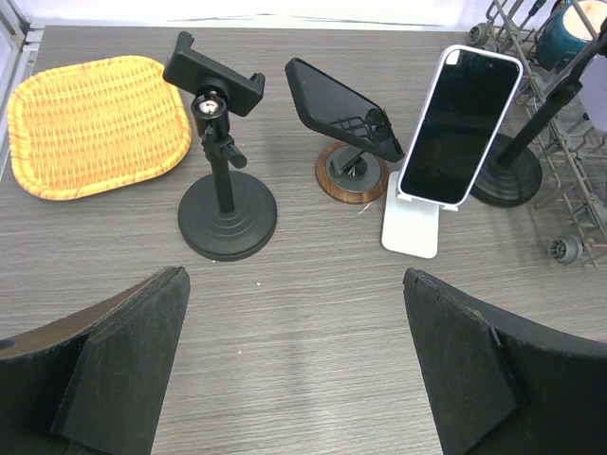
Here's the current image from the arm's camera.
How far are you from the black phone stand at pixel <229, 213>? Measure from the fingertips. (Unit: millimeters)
278 mm
